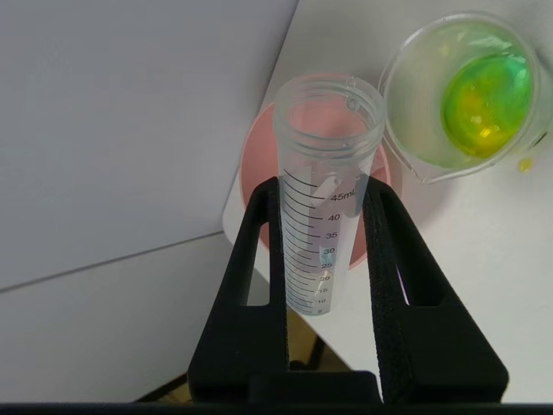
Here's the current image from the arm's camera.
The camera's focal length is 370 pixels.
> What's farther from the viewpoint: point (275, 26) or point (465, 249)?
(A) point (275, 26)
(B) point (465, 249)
(A) point (275, 26)
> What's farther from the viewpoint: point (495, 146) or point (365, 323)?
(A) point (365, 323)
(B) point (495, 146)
(A) point (365, 323)
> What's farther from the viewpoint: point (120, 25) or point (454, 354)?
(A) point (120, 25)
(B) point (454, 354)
(A) point (120, 25)
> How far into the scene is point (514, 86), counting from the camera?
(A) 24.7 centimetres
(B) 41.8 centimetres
(A) 24.7 centimetres
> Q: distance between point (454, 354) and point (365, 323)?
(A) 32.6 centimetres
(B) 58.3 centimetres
(A) 32.6 centimetres
